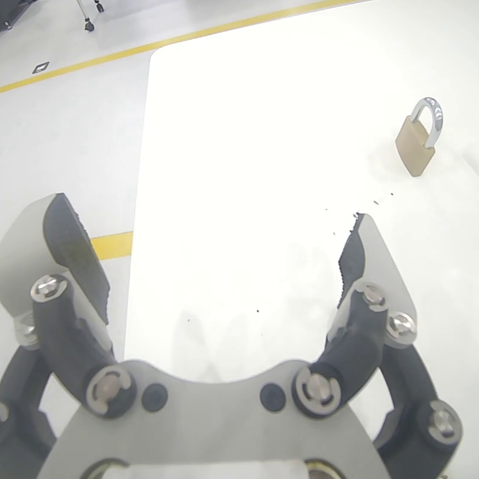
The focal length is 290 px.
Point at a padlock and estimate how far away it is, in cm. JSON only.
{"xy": [418, 146], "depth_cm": 23.5}
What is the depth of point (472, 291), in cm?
19.1
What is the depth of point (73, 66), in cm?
202.0
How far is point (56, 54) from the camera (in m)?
2.20
